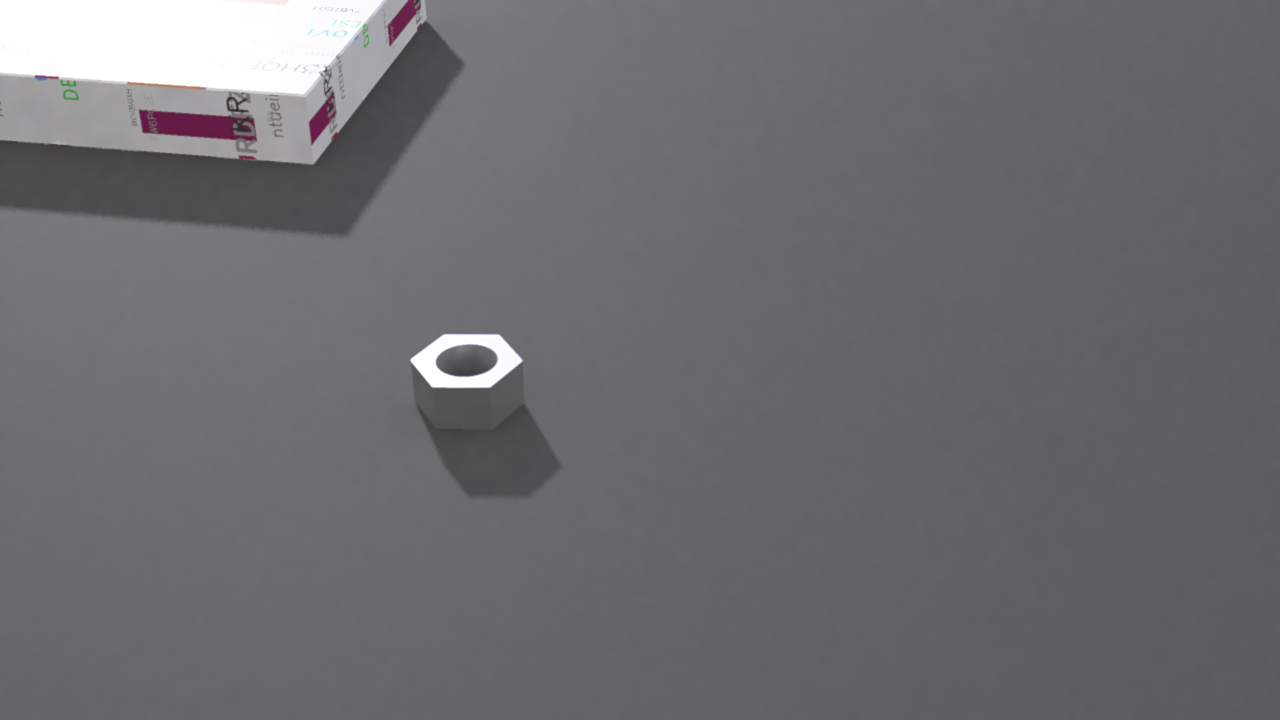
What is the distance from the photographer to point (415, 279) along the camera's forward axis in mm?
543

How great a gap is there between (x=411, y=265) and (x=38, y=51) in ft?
0.584

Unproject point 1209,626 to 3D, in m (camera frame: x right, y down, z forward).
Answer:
(0.128, 0.060, 0.406)

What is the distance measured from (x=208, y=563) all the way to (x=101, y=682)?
4.4cm

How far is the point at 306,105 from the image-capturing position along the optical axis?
0.597 metres

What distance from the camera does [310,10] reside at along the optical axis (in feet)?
2.159

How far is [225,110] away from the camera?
60.4cm

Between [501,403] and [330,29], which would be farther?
[330,29]

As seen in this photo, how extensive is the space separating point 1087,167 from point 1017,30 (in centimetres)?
12.0

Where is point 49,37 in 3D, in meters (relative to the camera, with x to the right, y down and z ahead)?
(-0.209, -0.114, 0.639)

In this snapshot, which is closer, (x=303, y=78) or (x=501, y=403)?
(x=501, y=403)

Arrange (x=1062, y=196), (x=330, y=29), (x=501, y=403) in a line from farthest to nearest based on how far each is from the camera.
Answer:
1. (x=330, y=29)
2. (x=1062, y=196)
3. (x=501, y=403)

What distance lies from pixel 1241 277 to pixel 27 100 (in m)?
0.401

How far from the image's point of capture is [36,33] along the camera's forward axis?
25.29 inches

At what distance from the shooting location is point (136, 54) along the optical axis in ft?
2.051

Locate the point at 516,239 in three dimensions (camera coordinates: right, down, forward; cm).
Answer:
(-3.8, -3.8, 56.4)

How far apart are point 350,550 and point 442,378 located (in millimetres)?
59

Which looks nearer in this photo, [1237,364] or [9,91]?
[1237,364]

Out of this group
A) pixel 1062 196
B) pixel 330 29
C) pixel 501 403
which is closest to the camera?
pixel 501 403

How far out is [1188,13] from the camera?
0.716 m

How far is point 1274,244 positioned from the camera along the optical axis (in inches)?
21.87

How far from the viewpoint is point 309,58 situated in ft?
2.035

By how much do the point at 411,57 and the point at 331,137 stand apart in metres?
0.077
